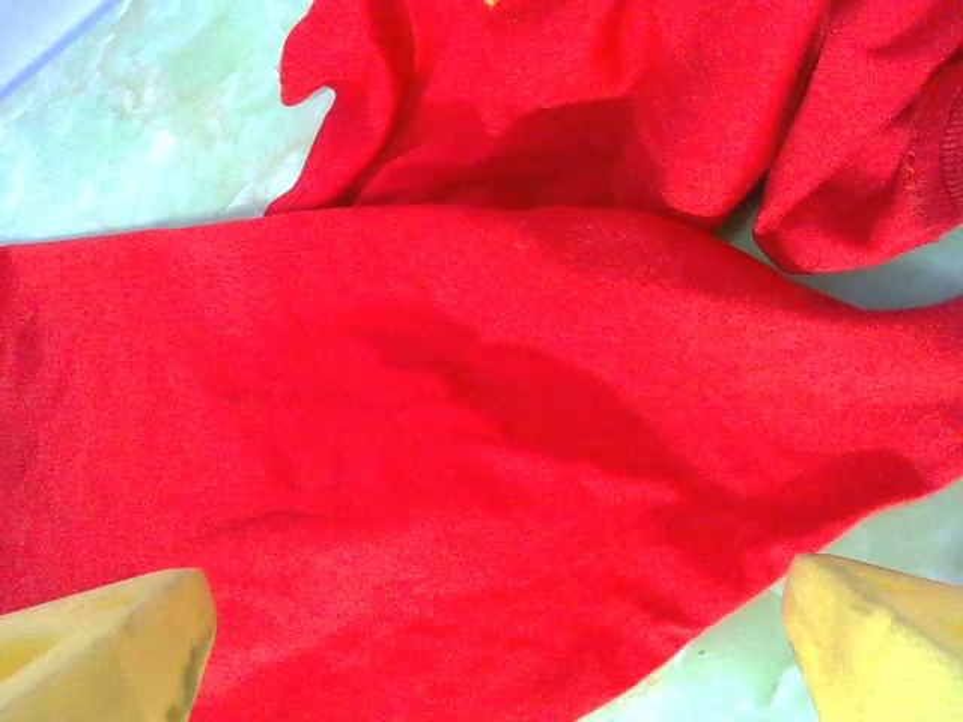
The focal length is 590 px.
Locate the red cloth and estimate the distance from the camera (cm). Not visible? Then just say 'absent'. x=452, y=452, 20.5 centimetres
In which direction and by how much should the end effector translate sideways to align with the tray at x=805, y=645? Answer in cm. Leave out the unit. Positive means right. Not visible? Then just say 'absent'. absent
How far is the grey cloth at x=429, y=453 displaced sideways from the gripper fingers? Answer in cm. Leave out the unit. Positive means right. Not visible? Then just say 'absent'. absent
